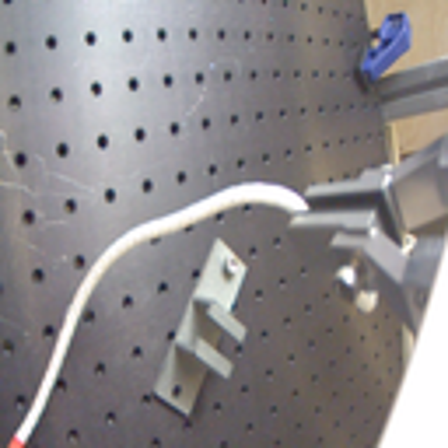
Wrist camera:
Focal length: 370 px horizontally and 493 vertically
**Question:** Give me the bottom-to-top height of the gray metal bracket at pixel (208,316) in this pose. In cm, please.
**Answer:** 2.9

